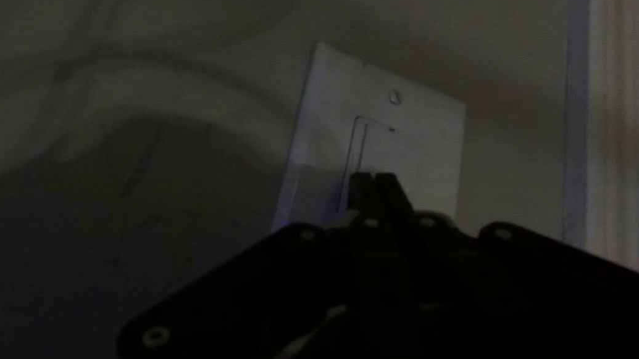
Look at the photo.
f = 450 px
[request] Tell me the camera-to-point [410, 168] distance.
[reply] 21.8 cm.
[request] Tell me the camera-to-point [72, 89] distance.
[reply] 16.0 cm.
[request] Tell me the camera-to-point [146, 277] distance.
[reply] 16.2 cm.
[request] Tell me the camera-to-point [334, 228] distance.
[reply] 13.3 cm.
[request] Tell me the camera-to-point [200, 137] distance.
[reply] 17.9 cm.
